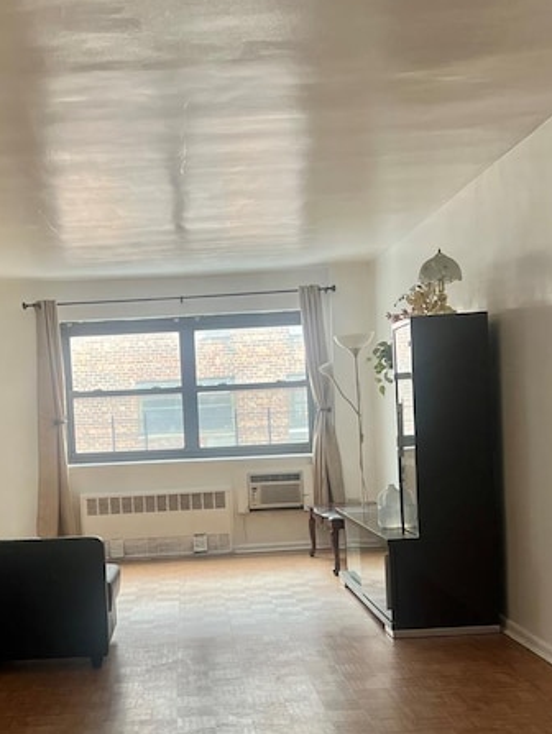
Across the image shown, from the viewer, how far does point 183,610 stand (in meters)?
6.56

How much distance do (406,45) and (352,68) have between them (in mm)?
239

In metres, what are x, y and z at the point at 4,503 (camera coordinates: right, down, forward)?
(-2.30, 1.15, 8.87)

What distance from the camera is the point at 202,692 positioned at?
459 centimetres

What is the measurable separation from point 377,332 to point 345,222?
2.18 meters

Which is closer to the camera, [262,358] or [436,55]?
[436,55]

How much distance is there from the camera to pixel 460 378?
5593 millimetres

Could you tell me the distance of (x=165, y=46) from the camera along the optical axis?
347 cm

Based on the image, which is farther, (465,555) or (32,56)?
(465,555)

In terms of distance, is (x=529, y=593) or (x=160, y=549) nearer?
(x=529, y=593)

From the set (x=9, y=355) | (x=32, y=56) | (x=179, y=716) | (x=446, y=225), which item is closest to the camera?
(x=32, y=56)

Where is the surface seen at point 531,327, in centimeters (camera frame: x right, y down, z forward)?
(118, -17, 516)

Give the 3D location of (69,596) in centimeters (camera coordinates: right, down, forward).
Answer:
(-99, 110, 501)

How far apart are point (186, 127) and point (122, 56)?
887 millimetres

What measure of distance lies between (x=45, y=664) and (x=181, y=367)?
4.39 metres

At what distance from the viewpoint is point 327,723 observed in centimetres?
408

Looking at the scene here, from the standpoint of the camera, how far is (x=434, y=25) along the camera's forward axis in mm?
3524

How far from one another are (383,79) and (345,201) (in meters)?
2.33

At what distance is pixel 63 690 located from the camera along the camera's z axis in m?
4.67

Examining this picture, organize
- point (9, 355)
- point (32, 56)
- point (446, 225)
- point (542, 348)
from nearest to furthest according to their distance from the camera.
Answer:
1. point (32, 56)
2. point (542, 348)
3. point (446, 225)
4. point (9, 355)

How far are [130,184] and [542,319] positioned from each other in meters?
2.07

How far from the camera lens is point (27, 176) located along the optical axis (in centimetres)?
506

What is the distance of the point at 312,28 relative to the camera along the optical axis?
11.3 ft
